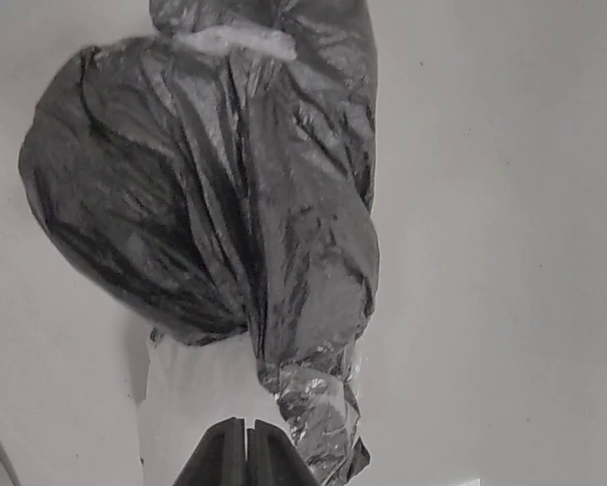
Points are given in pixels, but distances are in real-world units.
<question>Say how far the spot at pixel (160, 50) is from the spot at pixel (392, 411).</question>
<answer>17.2 cm</answer>
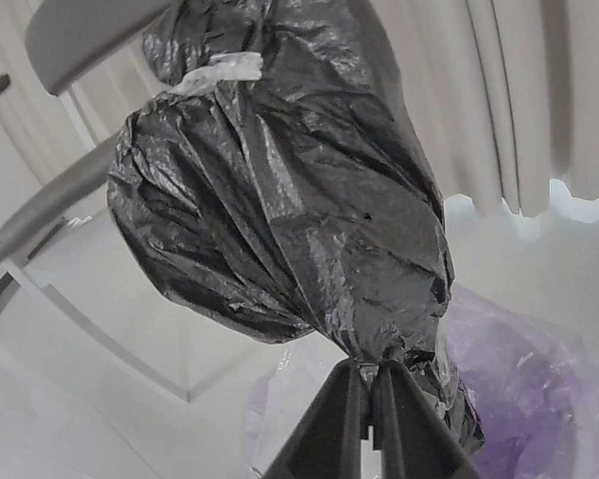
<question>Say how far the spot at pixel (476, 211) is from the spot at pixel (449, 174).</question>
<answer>10.2 cm</answer>
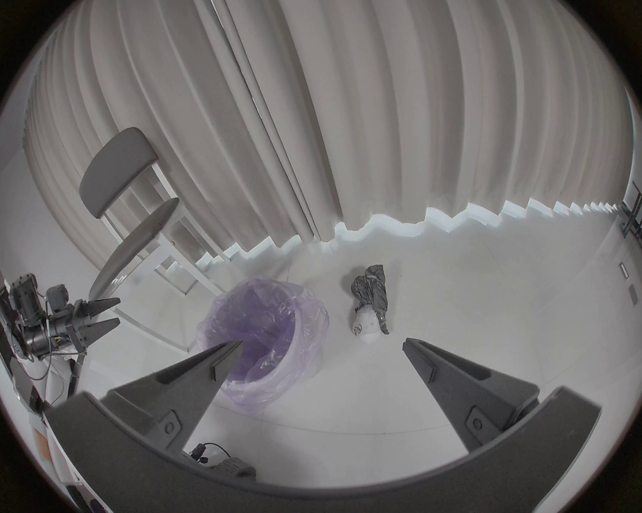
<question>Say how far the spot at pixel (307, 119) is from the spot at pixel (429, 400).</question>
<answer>83.3 cm</answer>
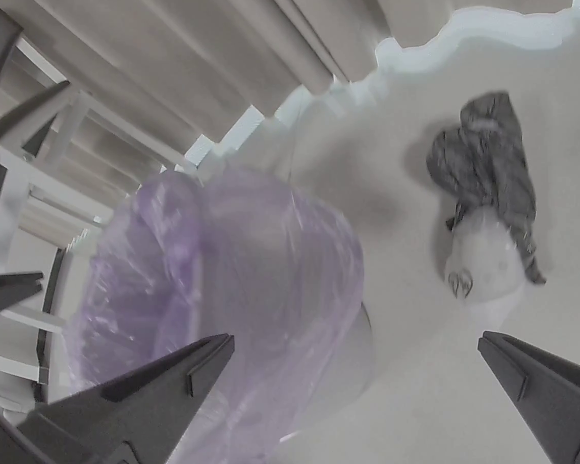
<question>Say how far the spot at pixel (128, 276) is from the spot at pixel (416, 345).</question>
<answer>29.9 cm</answer>
